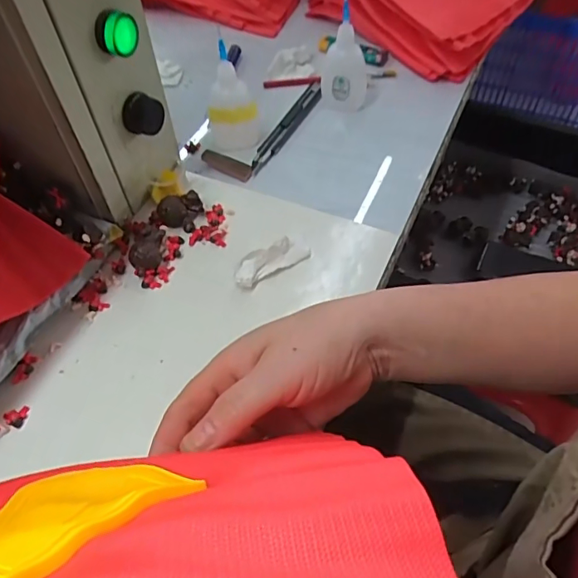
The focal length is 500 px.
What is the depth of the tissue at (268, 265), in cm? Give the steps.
Opposite edges: (236, 284), (306, 247)
Actual span parallel to the image plane ≈ 6.3 cm
Span in pixels = √((306 − 236)² + (284 − 247)²) = 79 px
Depth = focal length × actual span / span in pixels = 500 × 6.3 / 79 = 39.9 cm
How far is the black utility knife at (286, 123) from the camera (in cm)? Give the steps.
Opposite edges: (320, 85), (251, 170)
Actual span parallel to the image plane ≈ 10.8 cm
Span in pixels = √((320 − 251)² + (170 − 85)²) = 109 px
Depth = focal length × actual span / span in pixels = 500 × 10.8 / 109 = 49.5 cm
